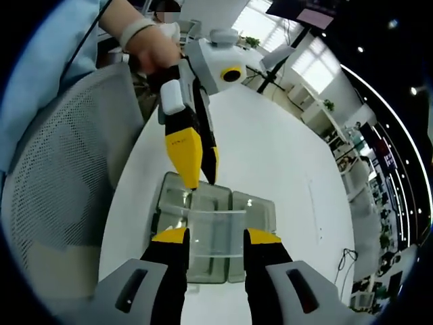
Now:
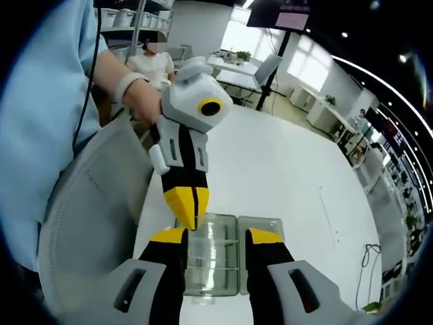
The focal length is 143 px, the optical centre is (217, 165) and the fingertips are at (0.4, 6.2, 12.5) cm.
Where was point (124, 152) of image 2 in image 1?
[118, 101]
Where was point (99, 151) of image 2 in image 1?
[90, 93]
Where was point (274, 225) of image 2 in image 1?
[266, 207]
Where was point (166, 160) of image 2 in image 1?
[183, 97]
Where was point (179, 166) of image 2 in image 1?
[193, 110]
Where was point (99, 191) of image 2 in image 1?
[78, 142]
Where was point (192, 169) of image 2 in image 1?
[202, 121]
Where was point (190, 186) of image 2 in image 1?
[200, 137]
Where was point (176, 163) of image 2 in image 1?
[191, 105]
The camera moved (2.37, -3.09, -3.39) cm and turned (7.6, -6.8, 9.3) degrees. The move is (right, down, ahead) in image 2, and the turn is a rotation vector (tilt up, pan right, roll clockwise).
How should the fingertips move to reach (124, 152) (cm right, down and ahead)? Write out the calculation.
Same point in image 1: (118, 101)
Lens distortion: too large to triangulate
Depth ~ 25.5 cm
Right of the camera ~ -19.3 cm
Down from the camera ~ -2.9 cm
Offset = (right, down, depth) - fingertips = (-19.3, -2.9, 25.5) - (0.4, 6.2, 12.5) = (-19.7, -9.1, 13.0) cm
Between the fingers? no
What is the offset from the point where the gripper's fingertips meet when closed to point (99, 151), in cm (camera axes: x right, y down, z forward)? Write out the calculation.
Same point in image 1: (90, 93)
Lens distortion: too large to triangulate
Depth ~ 19.4 cm
Right of the camera ~ -21.2 cm
Down from the camera ~ -2.6 cm
Offset = (right, down, depth) - fingertips = (-21.2, -2.6, 19.4) - (0.4, 6.2, 12.5) = (-21.6, -8.8, 6.9) cm
Between the fingers? no
